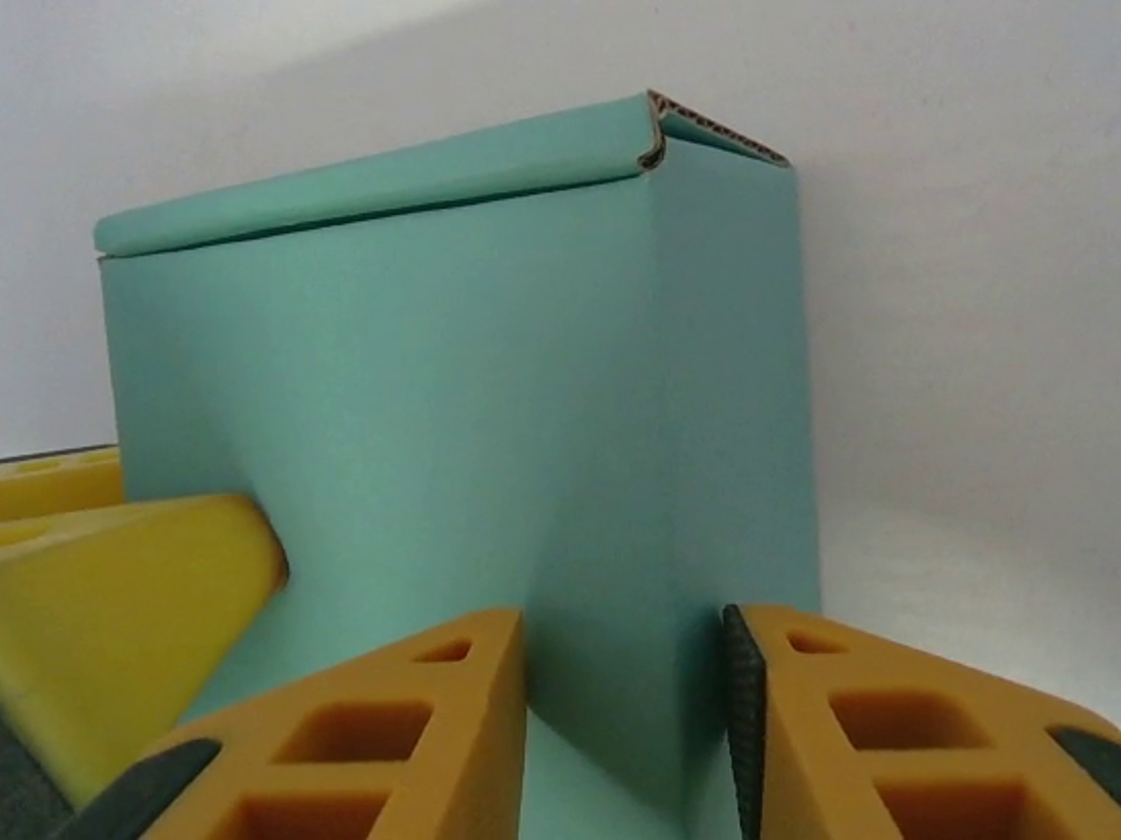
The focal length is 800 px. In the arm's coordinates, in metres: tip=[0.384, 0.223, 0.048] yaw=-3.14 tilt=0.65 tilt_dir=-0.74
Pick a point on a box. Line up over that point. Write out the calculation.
Box: pixel (496, 367)
Going straight down, the gripper lands at: (643, 650)
Error right in the image: about -0.011 m
Error up in the image: about 0.034 m
Image right, in the arm's axes = (cos(yaw), sin(yaw)) = (cos(-3.14), sin(-3.14)) = (-1.000, -0.002)
Image up, in the arm's axes = (-sin(yaw), cos(yaw)) = (0.002, -1.000)
Move = error right * image right + error up * image up = -0.011 * (-1.000, -0.002) + 0.034 * (0.002, -1.000) = (0.011, -0.034) m
Goal = tip + move = (0.384, 0.223) + (0.011, -0.034) = (0.395, 0.189) m
Distance to move = sqrt(0.011^2 + (-0.034)^2) = 0.036 m
Lined up to begin with (within 0.02 m)? 0.036 >= 0.02, so no
